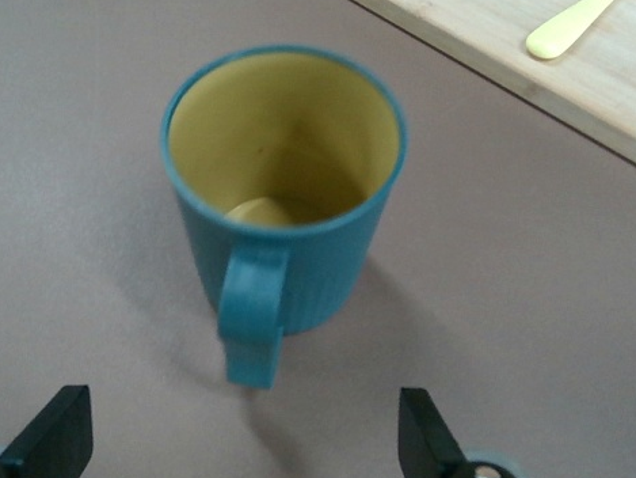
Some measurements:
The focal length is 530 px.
Which wording, closer to or farther from, turns 'the cup is ___ the lens than the handle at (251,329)' into a correct statement? Farther from
If the handle and the cup swapped places, would the handle end up closer to the camera than it is now? No
